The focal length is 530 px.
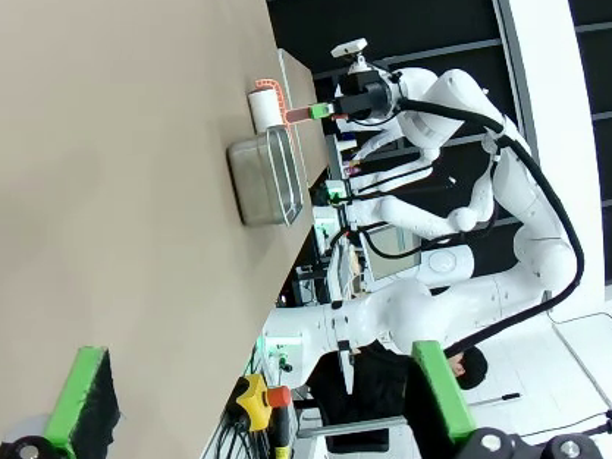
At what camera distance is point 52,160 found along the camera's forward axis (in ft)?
0.923

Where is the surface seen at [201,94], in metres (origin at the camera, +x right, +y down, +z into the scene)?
(-0.118, -0.155, 0.590)

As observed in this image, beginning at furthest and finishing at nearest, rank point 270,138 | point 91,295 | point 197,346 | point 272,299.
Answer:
point 272,299
point 270,138
point 197,346
point 91,295

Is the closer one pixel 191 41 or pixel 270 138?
pixel 191 41

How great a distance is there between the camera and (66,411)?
4.32 inches

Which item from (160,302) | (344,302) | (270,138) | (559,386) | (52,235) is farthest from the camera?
(559,386)

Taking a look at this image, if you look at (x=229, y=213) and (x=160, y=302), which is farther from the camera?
(x=229, y=213)

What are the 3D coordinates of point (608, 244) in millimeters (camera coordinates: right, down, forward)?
(2796, 156, 4384)

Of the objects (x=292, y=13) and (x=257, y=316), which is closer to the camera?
(x=257, y=316)

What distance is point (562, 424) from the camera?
128.99 inches

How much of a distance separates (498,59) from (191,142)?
15.628 ft

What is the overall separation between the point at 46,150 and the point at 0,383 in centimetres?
13.6

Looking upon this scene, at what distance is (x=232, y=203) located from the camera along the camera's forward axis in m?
0.639

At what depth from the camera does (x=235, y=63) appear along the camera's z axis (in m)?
0.784

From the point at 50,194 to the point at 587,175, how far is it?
16.137 feet

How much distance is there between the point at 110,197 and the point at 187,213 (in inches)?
5.43

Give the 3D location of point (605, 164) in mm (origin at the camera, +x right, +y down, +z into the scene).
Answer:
(2694, -546, 4242)

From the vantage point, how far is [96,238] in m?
0.317

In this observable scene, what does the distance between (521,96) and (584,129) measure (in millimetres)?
658

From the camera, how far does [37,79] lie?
27.6 cm

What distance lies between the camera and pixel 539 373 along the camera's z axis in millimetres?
3960

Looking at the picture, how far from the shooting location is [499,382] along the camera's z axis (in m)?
4.052

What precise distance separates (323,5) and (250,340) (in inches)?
192.77
